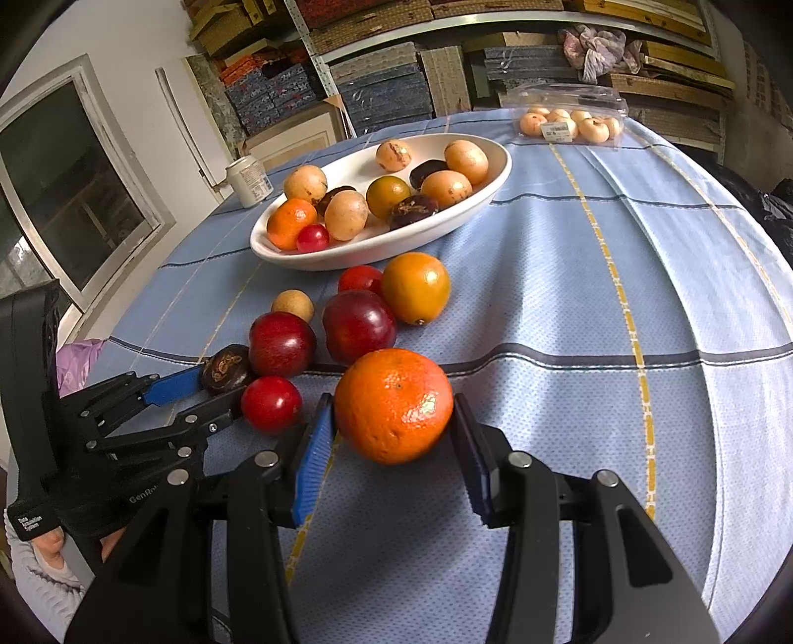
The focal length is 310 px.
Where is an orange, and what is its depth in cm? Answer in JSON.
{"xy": [392, 401], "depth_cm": 10.2}
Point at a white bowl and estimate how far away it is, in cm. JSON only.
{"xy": [356, 171], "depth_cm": 34.8}
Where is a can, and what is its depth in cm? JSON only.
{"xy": [246, 175], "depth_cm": 42.7}
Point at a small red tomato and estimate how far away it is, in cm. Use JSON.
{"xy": [271, 403], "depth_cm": 13.7}
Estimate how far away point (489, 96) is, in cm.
101.7
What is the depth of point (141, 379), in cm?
15.4
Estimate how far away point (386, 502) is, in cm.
11.3
